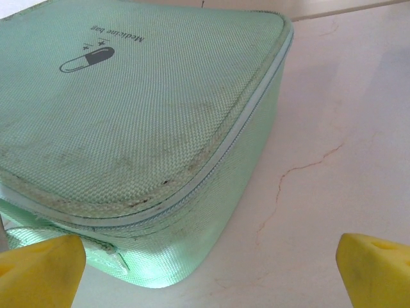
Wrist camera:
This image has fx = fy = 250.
Nearer to camera: the surface at (x=219, y=187), or the surface at (x=388, y=269)?
=> The surface at (x=388, y=269)
Can you tell how far the mint-green zipped case located at (x=128, y=115) is from the camera? No need to be exact.
=> 12 centimetres
The surface at (x=123, y=134) — depth? No need to be exact.
=> 11 centimetres
Which is the far one, the surface at (x=38, y=73) or the surface at (x=385, y=111)?
=> The surface at (x=385, y=111)
Tell me the distance from the viewpoint to the surface at (x=184, y=124). No need to be exact.
=> 11 centimetres
Quick one: depth of the surface at (x=312, y=289)? No need to be exact.
=> 14 centimetres
